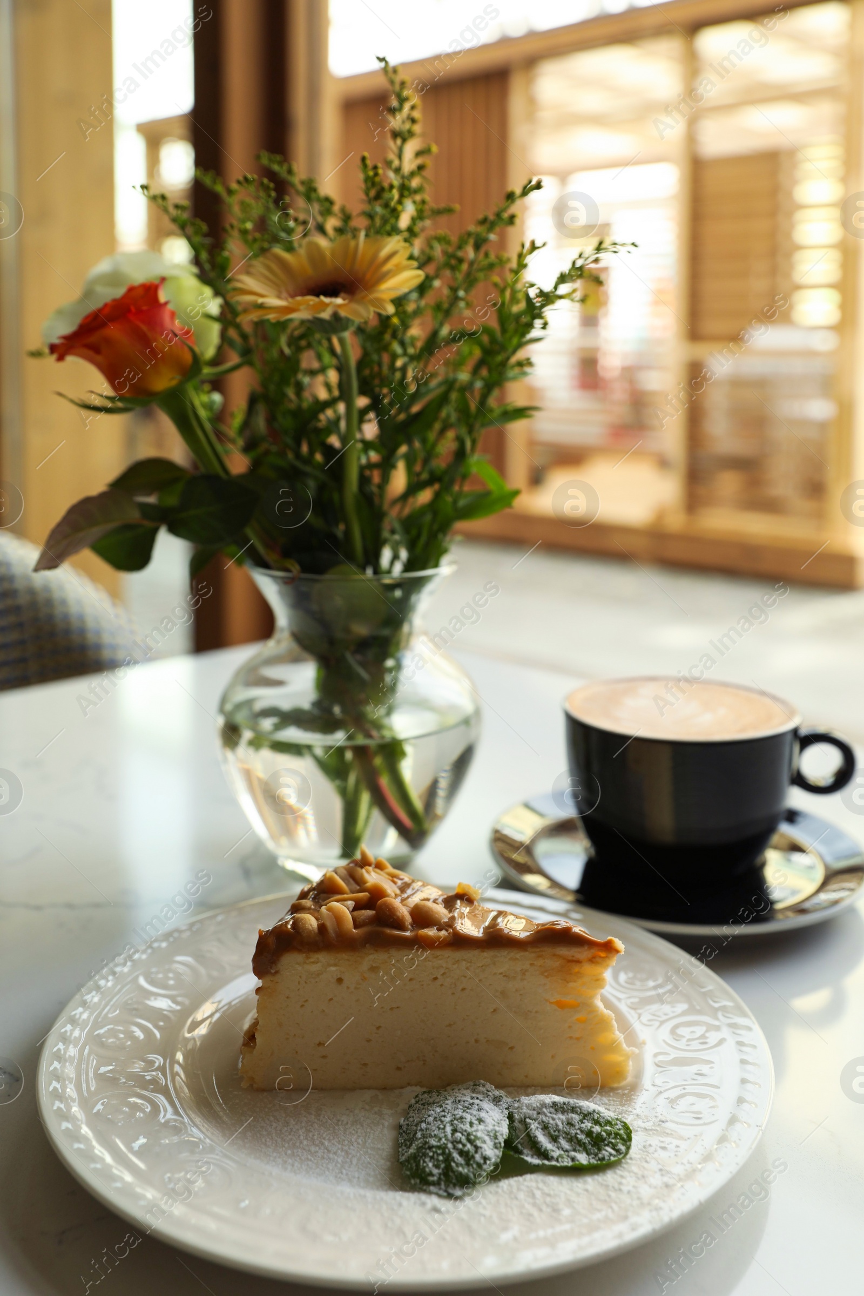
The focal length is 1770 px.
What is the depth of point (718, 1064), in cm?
54.8
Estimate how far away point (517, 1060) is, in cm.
55.6
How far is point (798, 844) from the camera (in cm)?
73.1
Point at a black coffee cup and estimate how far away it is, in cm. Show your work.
Position in the image: (684, 794)
Edges: (575, 811), (852, 765)
Size in pixels = sqrt((852 - 575)^2 + (811 - 765)^2) = 281 px
Actual size: about 10.6 cm
Depth = focal length * actual size / size in pixels = 1770 * 10.6 / 281 = 66.8 cm
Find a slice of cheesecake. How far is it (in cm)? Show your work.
Position in the image: (426, 990)
Edges: (255, 971), (613, 1018)
Size in pixels = sqrt((613 - 255)^2 + (1018 - 971)^2) = 361 px
Actual size: about 11.3 cm
Depth = focal length * actual size / size in pixels = 1770 * 11.3 / 361 = 55.4 cm
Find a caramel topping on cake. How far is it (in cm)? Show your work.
Position in the image: (403, 918)
Edges: (261, 931), (618, 941)
Size in pixels = sqrt((618 - 261)^2 + (941 - 931)^2) = 357 px
Actual size: about 11.3 cm
Depth = focal length * actual size / size in pixels = 1770 * 11.3 / 357 = 56.0 cm
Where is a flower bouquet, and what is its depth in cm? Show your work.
Position in the image: (323, 463)
Edges: (336, 858), (387, 68)
Size in pixels = sqrt((387 - 336)^2 + (858 - 68)^2) = 792 px
Actual size: about 29.8 cm
Depth = focal length * actual size / size in pixels = 1770 * 29.8 / 792 = 66.6 cm
